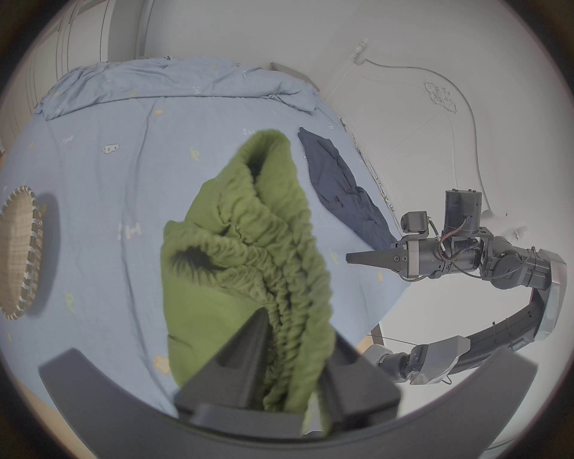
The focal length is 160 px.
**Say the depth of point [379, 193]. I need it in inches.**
28.1 in

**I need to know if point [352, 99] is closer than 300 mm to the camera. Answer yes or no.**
No

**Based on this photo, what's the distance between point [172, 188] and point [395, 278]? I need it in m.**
0.759 m

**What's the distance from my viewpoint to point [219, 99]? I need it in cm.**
44.6 cm

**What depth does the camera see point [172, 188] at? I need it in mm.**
276 mm

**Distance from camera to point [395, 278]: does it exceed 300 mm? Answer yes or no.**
Yes

